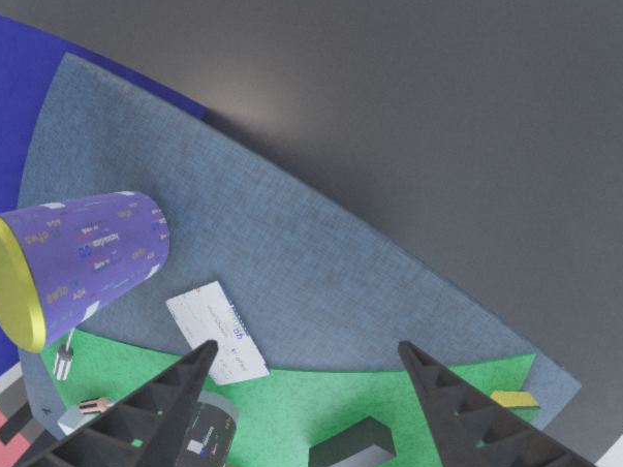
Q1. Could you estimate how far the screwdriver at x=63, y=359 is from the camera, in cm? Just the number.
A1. 20

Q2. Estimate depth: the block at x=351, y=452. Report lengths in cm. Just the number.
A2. 18

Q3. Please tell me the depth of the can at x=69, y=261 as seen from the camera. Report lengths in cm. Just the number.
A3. 9

